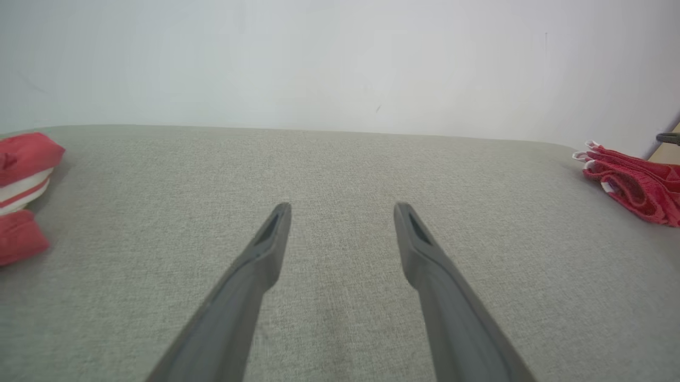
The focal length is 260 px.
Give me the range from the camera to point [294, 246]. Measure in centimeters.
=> 18.2 cm
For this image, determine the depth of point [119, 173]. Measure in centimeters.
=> 22.5 cm
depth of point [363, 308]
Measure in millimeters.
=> 155 mm
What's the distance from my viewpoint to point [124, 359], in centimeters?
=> 11.7 cm
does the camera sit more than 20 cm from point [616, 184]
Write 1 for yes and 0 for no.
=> 1
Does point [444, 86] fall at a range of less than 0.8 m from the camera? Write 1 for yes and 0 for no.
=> 1
